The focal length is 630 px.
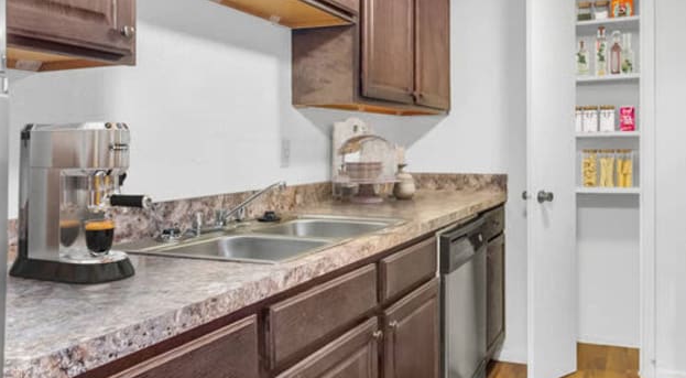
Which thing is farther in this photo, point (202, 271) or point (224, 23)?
point (224, 23)

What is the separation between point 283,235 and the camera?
7.15ft

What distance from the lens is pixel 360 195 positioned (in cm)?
306

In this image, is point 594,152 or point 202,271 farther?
point 594,152

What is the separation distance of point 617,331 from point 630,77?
150 cm

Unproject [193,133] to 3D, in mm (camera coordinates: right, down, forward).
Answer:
(-494, -181, 2150)

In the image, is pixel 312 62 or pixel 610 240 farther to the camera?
pixel 610 240

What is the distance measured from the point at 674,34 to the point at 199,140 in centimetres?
247

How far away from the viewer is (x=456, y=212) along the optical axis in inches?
99.8

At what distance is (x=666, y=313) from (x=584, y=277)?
597mm

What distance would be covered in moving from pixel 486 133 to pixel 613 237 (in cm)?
100

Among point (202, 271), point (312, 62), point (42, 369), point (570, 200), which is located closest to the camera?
point (42, 369)

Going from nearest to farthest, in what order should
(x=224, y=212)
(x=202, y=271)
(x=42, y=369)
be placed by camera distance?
(x=42, y=369)
(x=202, y=271)
(x=224, y=212)

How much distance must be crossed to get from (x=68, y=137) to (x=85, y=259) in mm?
233

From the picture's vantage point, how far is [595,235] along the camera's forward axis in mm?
3703

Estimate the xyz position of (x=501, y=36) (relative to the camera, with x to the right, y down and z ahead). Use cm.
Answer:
(91, -87, 359)

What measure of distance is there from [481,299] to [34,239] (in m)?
2.11

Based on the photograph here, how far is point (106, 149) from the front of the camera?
123 centimetres

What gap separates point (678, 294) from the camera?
3166 millimetres

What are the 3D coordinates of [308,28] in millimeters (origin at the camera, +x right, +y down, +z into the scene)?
(-140, -675, 2707)

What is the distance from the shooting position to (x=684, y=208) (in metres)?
3.15

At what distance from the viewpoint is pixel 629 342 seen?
143 inches

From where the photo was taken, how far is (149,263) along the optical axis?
145 centimetres
